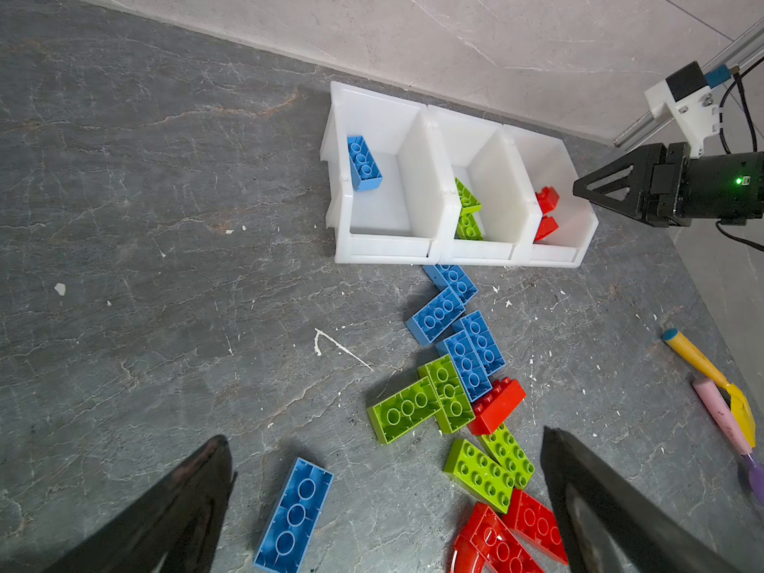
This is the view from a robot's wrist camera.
**Question:** To shift the view from the green lego at (470,466) toward the blue brick at (282,546), should the camera pan left or right?
**Answer:** Left

**Question:** If y grows downward from the top of the photo, does the blue lego at (441,311) have a smaller y than the green lego at (470,466)?
**Answer:** Yes

**Question:** If a flash went off at the camera, which object would its light reach first, the blue lego at (441,311) or the blue brick at (282,546)?
**Answer:** The blue brick

**Question:** If the arm swaps the places of the green lego at (470,466) and the blue brick at (282,546), which way does the blue brick at (282,546) travel in the image, left or right?
**Answer:** Right

